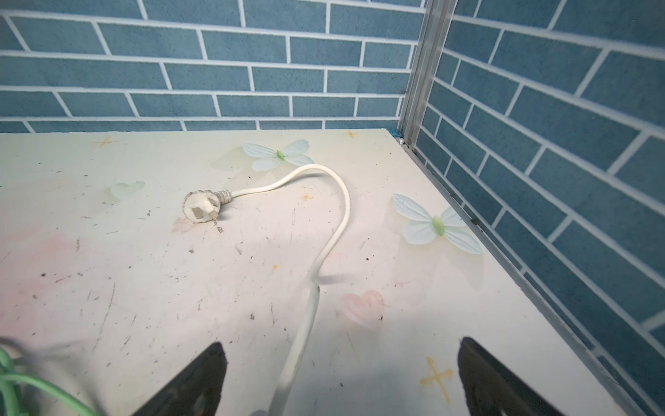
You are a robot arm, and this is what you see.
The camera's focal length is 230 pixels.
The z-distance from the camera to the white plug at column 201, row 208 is 0.238 m.
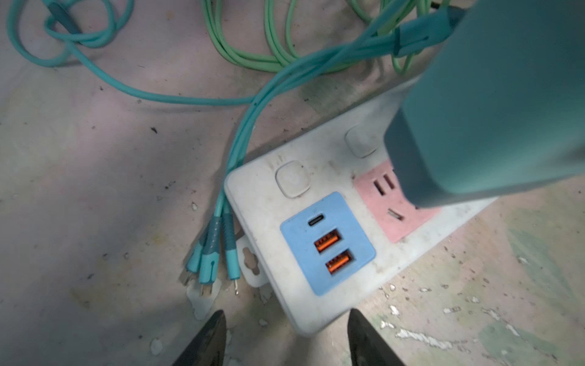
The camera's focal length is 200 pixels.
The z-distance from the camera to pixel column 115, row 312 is 0.108 m.
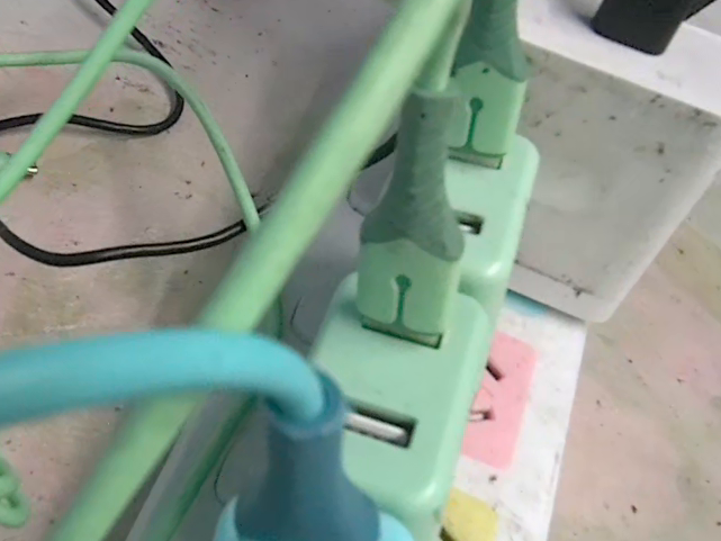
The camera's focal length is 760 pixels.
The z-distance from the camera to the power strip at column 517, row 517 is 0.158 m.
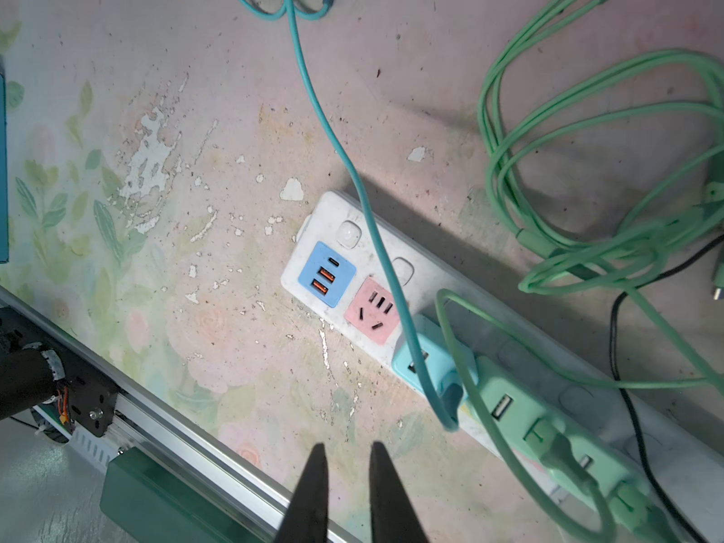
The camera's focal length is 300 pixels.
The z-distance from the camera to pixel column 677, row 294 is 0.195 m.
